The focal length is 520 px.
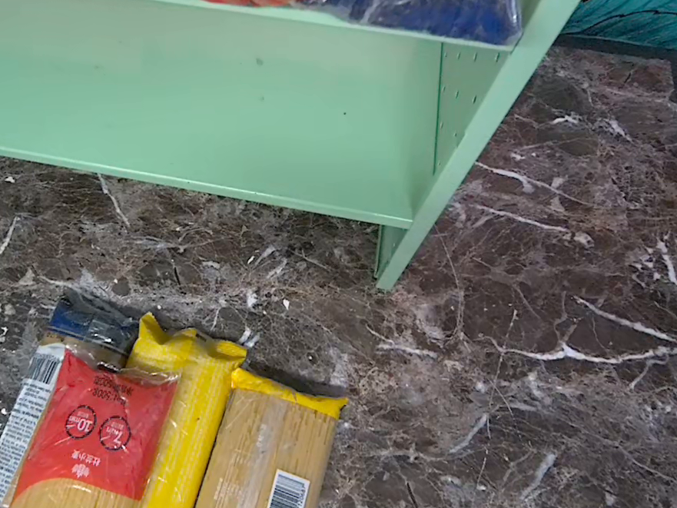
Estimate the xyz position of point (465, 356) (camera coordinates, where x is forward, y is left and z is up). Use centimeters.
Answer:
(45.0, -9.9, -7.9)

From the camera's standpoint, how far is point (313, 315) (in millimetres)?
446

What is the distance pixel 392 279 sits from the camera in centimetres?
42.8

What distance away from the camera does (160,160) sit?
340 millimetres

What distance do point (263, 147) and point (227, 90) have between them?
5.4cm

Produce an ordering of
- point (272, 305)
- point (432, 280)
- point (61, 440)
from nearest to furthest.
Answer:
point (61, 440), point (272, 305), point (432, 280)

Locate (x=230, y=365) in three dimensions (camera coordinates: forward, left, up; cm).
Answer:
(40.3, 8.8, -8.3)

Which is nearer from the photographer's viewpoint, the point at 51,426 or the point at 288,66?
the point at 51,426

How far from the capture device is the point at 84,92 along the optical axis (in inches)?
13.88

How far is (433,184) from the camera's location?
0.31 metres

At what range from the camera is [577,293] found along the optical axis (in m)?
0.48

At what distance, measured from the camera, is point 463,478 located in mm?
413

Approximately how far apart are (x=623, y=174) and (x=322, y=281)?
12.19 inches

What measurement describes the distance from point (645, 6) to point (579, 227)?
0.26 meters

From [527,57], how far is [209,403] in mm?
301

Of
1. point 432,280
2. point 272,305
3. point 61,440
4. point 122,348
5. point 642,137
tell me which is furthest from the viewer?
point 642,137

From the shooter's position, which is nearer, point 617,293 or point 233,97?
point 233,97

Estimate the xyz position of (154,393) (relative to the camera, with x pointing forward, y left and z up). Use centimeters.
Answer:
(35.7, 13.4, -9.4)

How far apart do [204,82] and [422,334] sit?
26.0cm

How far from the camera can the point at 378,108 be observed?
37.7cm

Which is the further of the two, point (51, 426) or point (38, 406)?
point (38, 406)

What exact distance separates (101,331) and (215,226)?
0.13m

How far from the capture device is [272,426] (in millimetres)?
380
